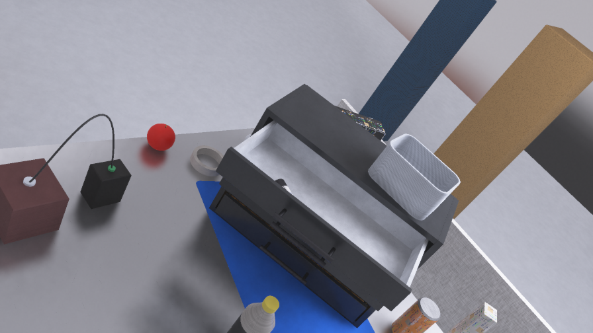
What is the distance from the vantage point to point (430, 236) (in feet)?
3.597

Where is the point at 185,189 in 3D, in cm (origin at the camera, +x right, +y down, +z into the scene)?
(-28.4, 5.8, 133.8)

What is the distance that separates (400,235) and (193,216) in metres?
0.501

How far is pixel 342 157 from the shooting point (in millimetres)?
1145

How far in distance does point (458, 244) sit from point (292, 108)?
0.791 meters

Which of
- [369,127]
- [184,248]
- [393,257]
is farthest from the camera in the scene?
[369,127]

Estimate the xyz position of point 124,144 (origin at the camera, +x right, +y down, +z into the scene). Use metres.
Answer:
(-0.444, -0.057, 1.347)

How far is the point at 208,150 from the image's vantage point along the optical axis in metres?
1.466

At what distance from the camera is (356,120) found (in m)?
1.403

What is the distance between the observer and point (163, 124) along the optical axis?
137.3 cm

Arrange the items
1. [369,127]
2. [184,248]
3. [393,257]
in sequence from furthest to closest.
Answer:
[369,127], [184,248], [393,257]

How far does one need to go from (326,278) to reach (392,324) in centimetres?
24.0

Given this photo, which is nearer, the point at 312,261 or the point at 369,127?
the point at 312,261

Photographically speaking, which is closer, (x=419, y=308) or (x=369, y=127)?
(x=419, y=308)

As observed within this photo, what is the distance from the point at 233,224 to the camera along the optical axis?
1.300 m

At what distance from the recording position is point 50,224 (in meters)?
1.042

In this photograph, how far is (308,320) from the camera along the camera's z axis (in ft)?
4.017

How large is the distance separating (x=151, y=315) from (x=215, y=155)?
54.7cm

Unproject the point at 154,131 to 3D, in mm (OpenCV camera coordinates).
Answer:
(-367, -92, 1352)

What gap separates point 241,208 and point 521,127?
174.0 centimetres

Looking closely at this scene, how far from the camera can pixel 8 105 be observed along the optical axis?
2.447 m

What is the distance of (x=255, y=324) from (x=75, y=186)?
527 millimetres
